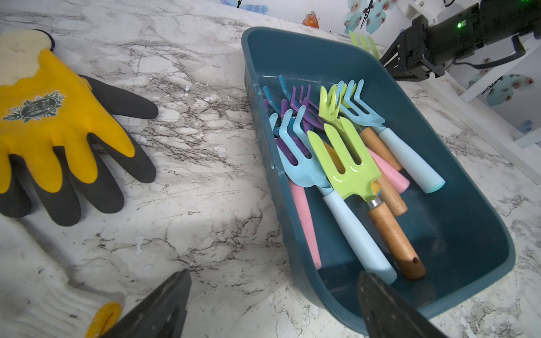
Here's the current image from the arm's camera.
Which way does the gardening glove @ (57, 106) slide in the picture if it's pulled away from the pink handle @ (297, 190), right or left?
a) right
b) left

b) left

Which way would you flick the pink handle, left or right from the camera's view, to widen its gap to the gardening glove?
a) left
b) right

b) right

